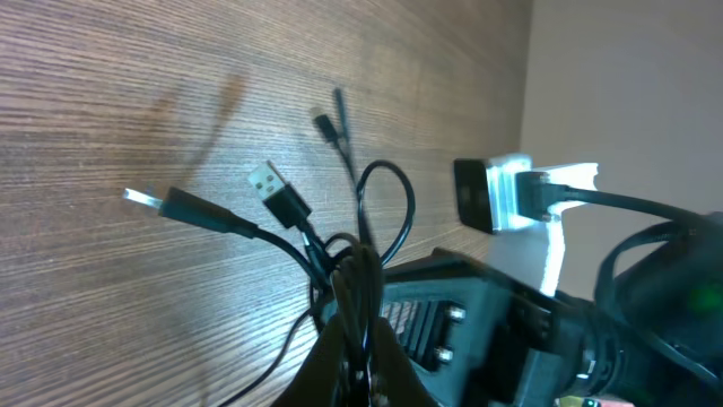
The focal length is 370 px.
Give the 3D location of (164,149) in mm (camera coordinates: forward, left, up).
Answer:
(209, 113, 31)

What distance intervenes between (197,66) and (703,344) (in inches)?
11.79

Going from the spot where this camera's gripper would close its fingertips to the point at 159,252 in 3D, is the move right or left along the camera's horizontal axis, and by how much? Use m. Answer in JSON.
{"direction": "left", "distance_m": 0.118}

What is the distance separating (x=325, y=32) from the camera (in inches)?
11.75

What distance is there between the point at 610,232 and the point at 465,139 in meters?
0.39

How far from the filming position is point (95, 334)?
7.55 inches

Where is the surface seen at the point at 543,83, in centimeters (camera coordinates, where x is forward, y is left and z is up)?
(75.1, -37.5, 25.1)

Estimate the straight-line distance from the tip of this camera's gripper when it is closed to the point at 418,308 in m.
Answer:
0.09

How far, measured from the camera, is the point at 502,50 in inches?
24.87

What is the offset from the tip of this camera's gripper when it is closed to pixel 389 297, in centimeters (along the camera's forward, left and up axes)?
(8.0, -1.4, -1.1)

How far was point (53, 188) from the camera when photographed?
171 millimetres

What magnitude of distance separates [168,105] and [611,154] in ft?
2.50

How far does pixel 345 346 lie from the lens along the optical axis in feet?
0.25

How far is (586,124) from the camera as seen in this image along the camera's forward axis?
711 mm

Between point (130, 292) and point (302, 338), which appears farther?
point (302, 338)

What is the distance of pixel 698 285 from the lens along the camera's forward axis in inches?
6.46

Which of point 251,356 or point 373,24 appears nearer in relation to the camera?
point 251,356

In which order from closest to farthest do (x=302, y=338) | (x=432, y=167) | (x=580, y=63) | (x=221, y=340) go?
(x=221, y=340) → (x=302, y=338) → (x=432, y=167) → (x=580, y=63)

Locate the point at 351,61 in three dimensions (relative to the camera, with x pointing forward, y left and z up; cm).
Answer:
(32.8, 0.9, 12.8)

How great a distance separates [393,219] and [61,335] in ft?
0.99

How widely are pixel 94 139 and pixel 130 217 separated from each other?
0.04 metres

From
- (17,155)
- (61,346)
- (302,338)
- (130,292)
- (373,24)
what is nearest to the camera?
(17,155)

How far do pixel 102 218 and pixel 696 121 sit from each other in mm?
835

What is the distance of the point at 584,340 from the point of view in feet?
0.57

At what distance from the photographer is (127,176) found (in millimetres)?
195

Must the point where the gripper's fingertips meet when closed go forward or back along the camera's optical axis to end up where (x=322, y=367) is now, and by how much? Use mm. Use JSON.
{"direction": "back", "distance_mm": 30}

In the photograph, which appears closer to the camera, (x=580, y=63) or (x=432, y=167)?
(x=432, y=167)
